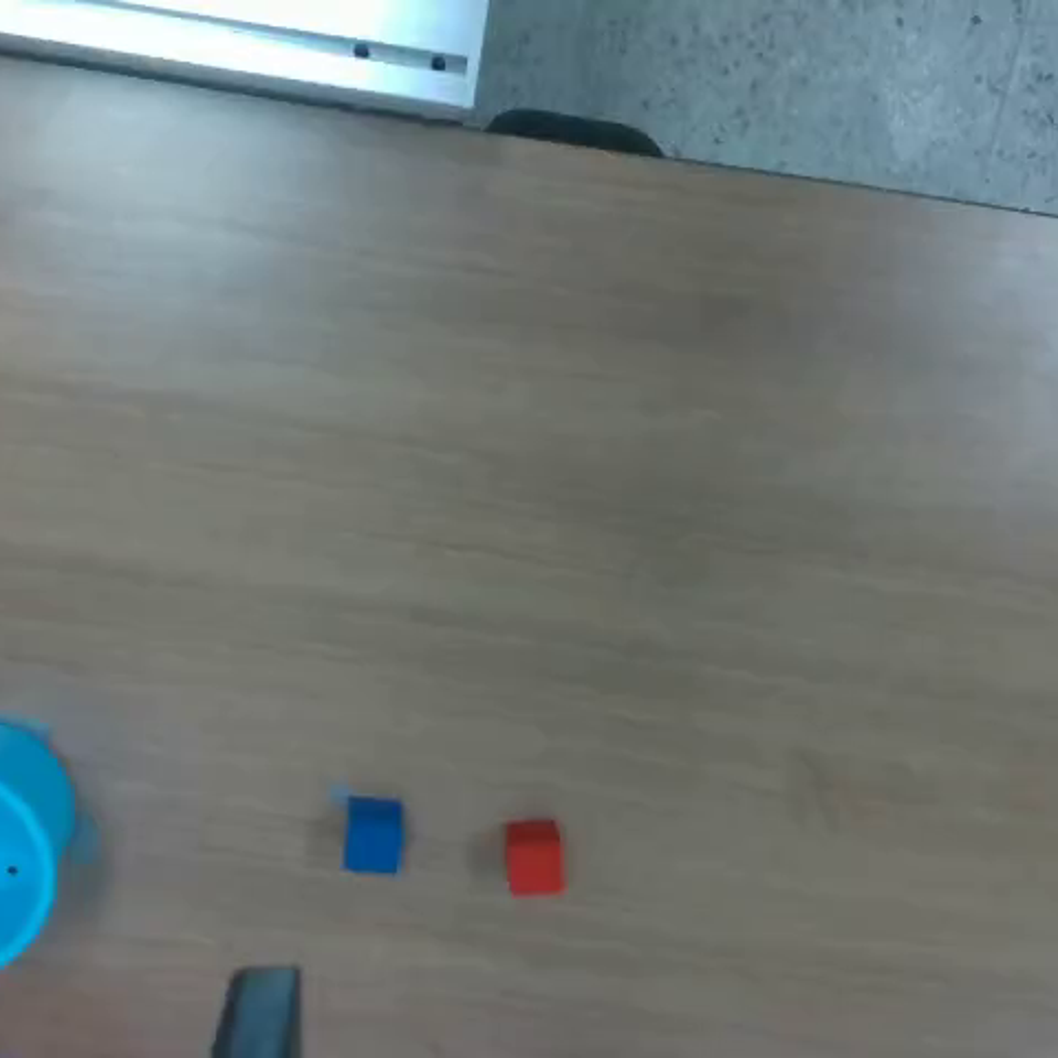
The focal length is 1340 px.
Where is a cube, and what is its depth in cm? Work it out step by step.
Position in the image: (534, 858)
Edges: (532, 820), (537, 894)
Apparent size = √((537 − 532)² + (894 − 820)²) = 74 px
Physical size ≈ 3.4 cm
Depth = focal length × physical size / apparent size = 1340 × 3.4 / 74 = 61.6 cm
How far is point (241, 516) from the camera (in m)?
0.613
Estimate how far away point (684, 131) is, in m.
1.236
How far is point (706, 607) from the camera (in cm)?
62.5
